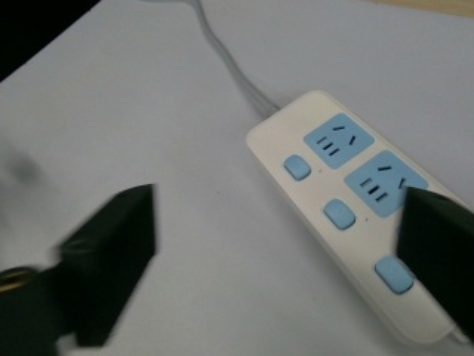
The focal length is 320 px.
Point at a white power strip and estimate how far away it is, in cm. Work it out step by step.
Location: (341, 172)
Edges: (328, 250), (425, 172)
Size in pixels = sqrt((425 - 328)^2 + (250 - 172)^2) = 124 px
Actual size ≈ 7.1 cm
Depth = focal length * actual size / size in pixels = 320 * 7.1 / 124 = 18.3 cm
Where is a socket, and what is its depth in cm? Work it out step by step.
Location: (381, 180)
Edges: (365, 203), (405, 163)
Size in pixels = sqrt((405 - 365)^2 + (203 - 163)^2) = 57 px
Actual size ≈ 3.4 cm
Depth = focal length * actual size / size in pixels = 320 * 3.4 / 57 = 19.1 cm
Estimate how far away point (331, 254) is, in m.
0.183
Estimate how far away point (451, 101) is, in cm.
23.1
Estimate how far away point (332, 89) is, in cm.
27.0
